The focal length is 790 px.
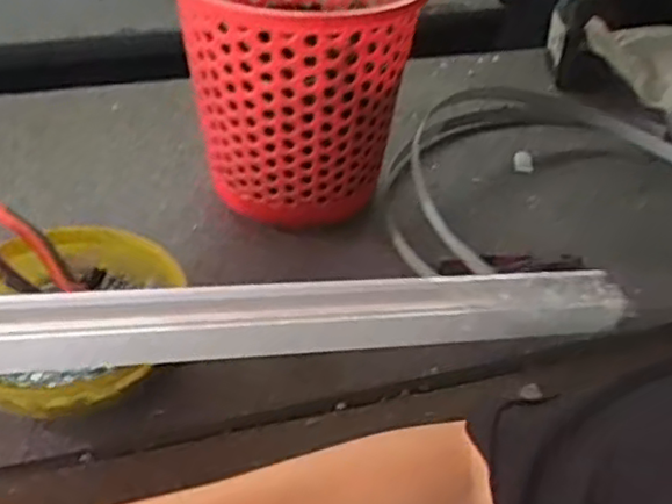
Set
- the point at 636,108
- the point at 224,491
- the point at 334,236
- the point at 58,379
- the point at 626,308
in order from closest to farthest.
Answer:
the point at 224,491 → the point at 58,379 → the point at 626,308 → the point at 334,236 → the point at 636,108

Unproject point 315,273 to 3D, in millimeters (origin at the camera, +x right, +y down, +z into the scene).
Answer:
(-22, 22, 816)

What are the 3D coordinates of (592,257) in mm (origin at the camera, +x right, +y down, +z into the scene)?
(256, 5, 784)

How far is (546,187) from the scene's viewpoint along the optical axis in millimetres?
907

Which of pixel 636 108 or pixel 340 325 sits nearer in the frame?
pixel 340 325

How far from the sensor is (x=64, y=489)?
57.1 cm

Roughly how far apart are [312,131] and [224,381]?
24.5cm

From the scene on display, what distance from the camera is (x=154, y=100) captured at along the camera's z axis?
1031mm

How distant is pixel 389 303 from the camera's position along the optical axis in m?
0.619

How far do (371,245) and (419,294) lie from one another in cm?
19.1

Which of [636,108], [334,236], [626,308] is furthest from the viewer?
[636,108]

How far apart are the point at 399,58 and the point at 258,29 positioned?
0.142 m

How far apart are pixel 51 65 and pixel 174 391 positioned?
956 mm

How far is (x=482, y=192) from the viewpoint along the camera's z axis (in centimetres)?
87.4

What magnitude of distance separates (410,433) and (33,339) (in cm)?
26.5

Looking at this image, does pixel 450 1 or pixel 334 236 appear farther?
pixel 450 1

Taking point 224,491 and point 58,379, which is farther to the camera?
point 58,379

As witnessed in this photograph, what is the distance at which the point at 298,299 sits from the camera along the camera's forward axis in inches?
23.76

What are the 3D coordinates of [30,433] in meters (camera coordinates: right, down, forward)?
(-0.231, 0.138, 0.599)

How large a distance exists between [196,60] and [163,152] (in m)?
0.207

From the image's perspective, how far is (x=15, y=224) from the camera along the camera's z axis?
68.3cm

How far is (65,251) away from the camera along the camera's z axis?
0.705 m

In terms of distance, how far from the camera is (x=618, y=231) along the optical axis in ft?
2.743
